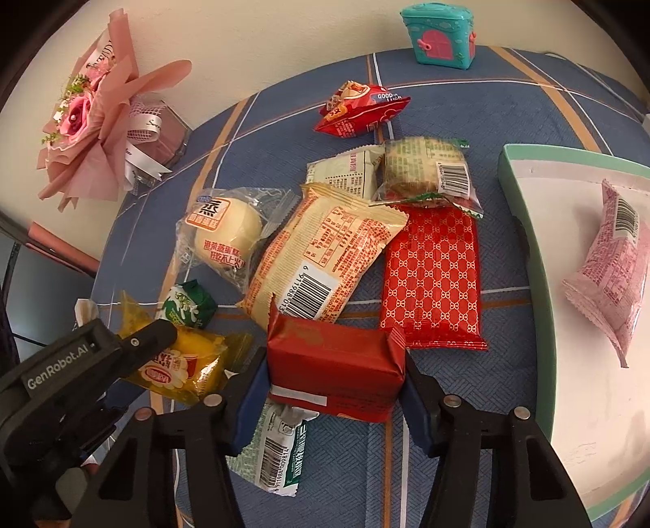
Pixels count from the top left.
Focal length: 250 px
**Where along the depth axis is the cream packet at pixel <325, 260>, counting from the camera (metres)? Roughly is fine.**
The cream packet at pixel <325, 260> sits about 0.13 m away.

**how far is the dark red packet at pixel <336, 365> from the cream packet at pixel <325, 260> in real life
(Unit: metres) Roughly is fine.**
Approximately 0.05 m.

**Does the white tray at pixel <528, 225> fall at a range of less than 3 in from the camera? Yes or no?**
No

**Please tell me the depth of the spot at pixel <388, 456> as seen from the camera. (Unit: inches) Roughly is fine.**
Approximately 4 in.

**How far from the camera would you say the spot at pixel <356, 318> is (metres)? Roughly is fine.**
It's about 0.14 m away.

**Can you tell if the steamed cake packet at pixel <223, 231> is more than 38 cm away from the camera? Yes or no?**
No

